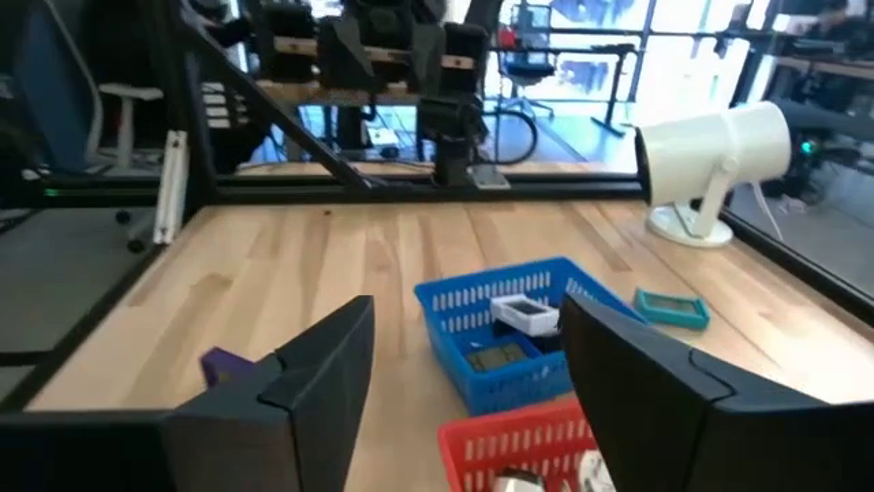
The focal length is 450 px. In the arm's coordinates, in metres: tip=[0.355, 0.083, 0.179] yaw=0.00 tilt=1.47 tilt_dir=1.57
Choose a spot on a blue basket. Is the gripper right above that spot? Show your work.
Blue basket: pixel (529, 381)
Going straight down, the gripper lands: below the picture
Offset right in the picture ≈ 0.049 m
Offset up in the picture ≈ 0.142 m
Picture right, in the arm's axes = (cos(yaw), sin(yaw)) = (cos(0.00), sin(0.00)) = (1.000, 0.000)
Picture up, in the arm's axes = (-sin(yaw), cos(yaw)) = (0.000, 1.000)
Move = offset right · picture right + offset up · picture up = 0.049 · (1.000, 0.000) + 0.142 · (0.000, 1.000) = (0.049, 0.142) m
Goal = tip + move = (0.355, 0.083) + (0.049, 0.142) = (0.404, 0.225) m
Distance to move = √(0.049² + 0.142²) = 0.150 m
Lined up (within 0.02 m)? 0.150 ≥ 0.02, so no
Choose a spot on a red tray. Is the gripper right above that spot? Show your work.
Red tray: pixel (536, 438)
Going straight down, the gripper lands: below the picture
Offset right in the picture ≈ 0.044 m
Offset up in the picture ≈ 0.093 m
Picture right, in the arm's axes = (cos(yaw), sin(yaw)) = (cos(0.00), sin(0.00)) = (1.000, 0.000)
Picture up, in the arm's axes = (-sin(yaw), cos(yaw)) = (0.000, 1.000)
Move = offset right · picture right + offset up · picture up = 0.044 · (1.000, 0.000) + 0.093 · (0.000, 1.000) = (0.044, 0.093) m
Goal = tip + move = (0.355, 0.083) + (0.044, 0.093) = (0.399, 0.176) m
Distance to move = √(0.044² + 0.093²) = 0.103 m
Lined up (within 0.02 m)? 0.103 ≥ 0.02, so no
